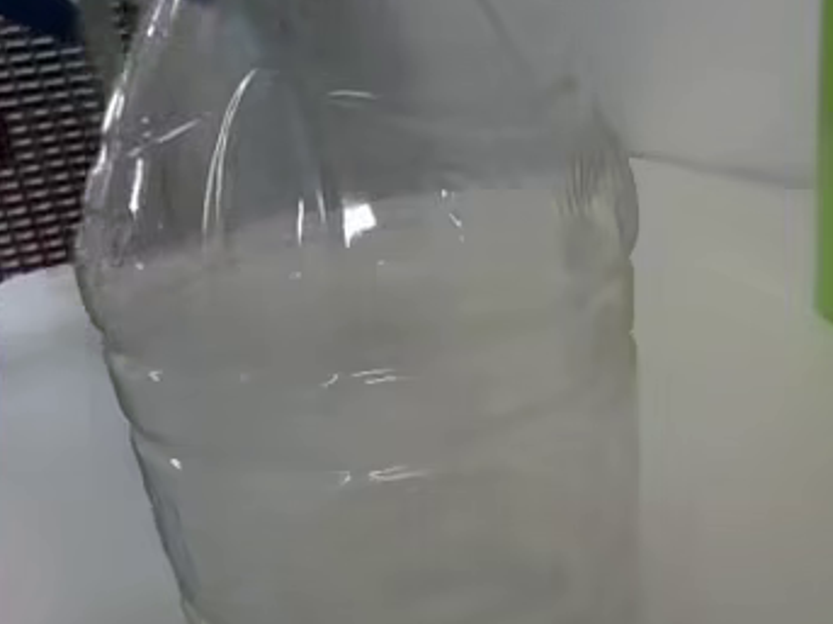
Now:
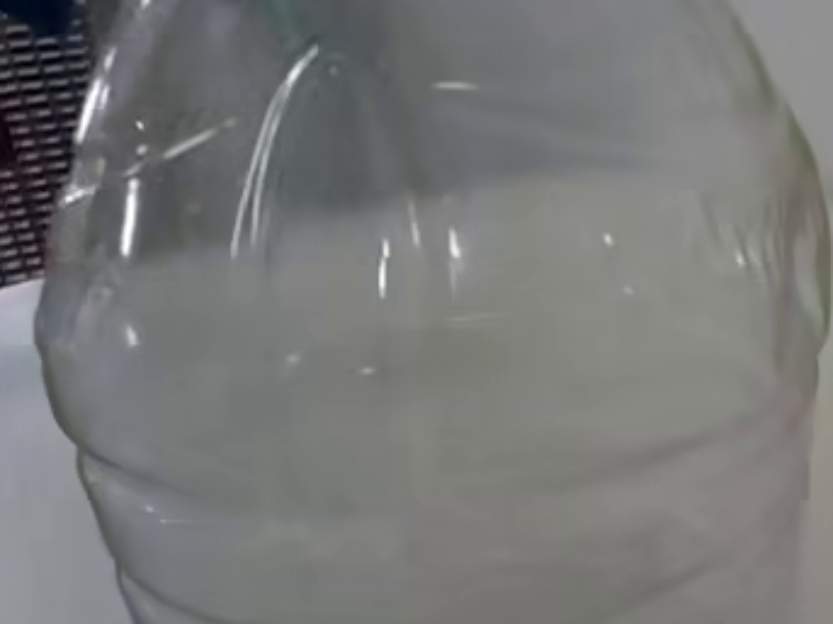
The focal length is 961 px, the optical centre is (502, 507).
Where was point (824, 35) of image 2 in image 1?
[794, 28]
